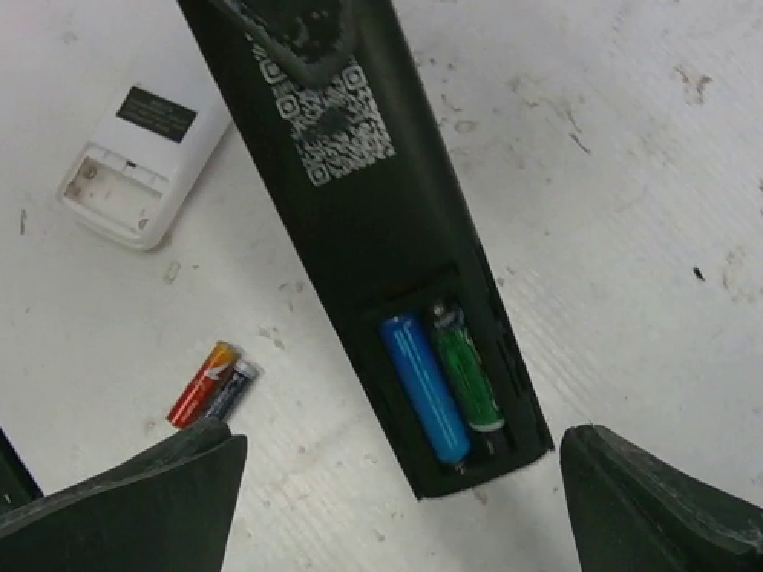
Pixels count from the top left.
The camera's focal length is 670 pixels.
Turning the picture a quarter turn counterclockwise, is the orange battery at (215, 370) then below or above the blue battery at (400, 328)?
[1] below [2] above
[1]

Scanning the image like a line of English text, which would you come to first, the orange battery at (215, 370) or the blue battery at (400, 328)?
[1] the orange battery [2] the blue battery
[1]

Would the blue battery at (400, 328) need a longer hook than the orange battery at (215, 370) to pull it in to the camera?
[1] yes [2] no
[2]

